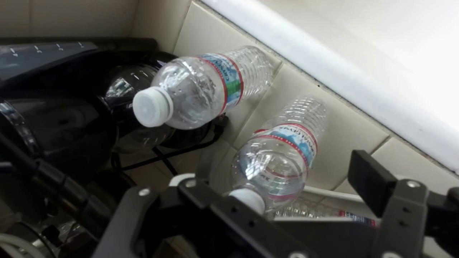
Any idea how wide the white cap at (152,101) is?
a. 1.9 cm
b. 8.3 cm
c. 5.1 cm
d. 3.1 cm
d
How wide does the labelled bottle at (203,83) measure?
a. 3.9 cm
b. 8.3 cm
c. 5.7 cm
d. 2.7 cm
c
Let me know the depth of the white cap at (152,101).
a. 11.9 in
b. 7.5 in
b
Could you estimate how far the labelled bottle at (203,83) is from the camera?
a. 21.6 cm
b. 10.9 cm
a
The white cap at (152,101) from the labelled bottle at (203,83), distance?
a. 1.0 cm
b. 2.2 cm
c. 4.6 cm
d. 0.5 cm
c
